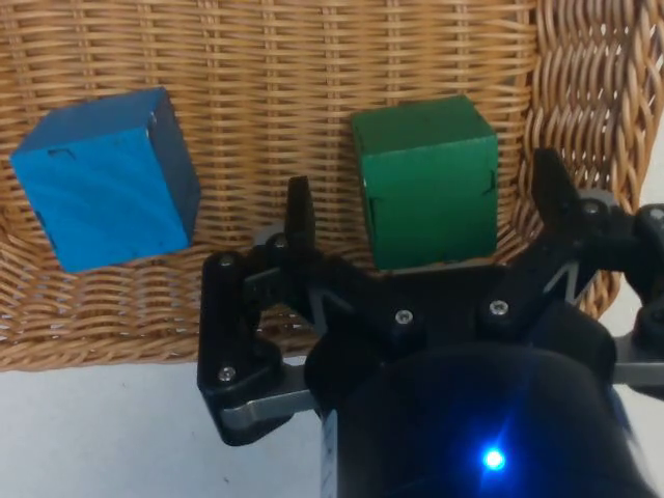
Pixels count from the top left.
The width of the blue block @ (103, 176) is 0.063 metres.
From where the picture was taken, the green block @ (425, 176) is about 0.237 metres away.
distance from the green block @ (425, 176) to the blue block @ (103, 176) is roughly 0.116 metres
